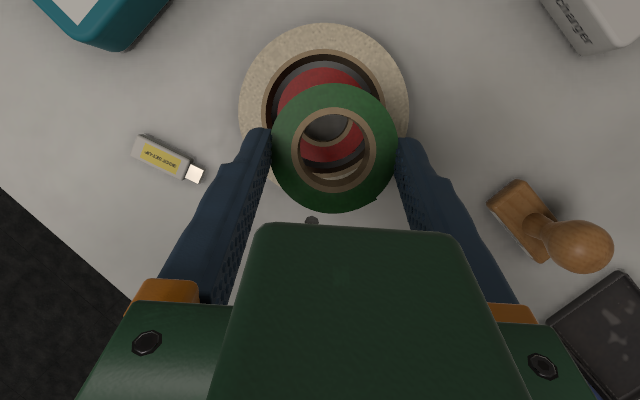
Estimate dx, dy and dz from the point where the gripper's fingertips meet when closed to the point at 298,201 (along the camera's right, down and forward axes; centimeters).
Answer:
(-1.7, 2.6, 0.1)

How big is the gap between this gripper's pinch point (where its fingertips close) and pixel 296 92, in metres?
0.077

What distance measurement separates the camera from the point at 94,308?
118.2cm

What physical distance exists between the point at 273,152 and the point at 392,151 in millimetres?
57

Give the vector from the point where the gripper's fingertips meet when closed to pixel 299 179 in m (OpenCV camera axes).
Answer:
(-0.017, 0.016, -0.002)

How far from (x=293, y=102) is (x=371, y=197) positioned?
0.059m

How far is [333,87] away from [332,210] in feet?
0.191

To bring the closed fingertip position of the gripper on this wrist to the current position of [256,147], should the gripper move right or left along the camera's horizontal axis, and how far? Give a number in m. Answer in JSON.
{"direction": "left", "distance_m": 0.034}

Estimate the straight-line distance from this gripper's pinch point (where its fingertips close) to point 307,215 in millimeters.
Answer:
105

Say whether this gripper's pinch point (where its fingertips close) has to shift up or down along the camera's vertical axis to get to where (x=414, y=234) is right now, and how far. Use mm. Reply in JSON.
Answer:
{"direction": "down", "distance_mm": 31}

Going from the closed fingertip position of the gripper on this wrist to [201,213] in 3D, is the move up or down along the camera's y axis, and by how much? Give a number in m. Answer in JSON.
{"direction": "down", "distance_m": 0.030}

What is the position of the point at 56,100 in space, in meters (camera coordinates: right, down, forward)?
(-0.192, -0.072, 0.245)

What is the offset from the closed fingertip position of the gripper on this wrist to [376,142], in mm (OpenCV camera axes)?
(20, -2, -7)

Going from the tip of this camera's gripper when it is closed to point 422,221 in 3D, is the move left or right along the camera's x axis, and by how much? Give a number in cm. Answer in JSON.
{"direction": "right", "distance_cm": 2.9}

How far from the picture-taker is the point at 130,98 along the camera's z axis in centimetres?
24.4

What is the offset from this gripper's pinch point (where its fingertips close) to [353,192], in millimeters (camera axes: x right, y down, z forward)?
(10, 22, -1)

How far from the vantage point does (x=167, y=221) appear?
26.6 centimetres

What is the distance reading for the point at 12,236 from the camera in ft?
3.691

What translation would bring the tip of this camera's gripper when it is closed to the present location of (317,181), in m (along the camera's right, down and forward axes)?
(-0.008, 0.016, 0.003)

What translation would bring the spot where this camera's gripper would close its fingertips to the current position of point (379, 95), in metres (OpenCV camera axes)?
(0.032, -0.042, 0.051)
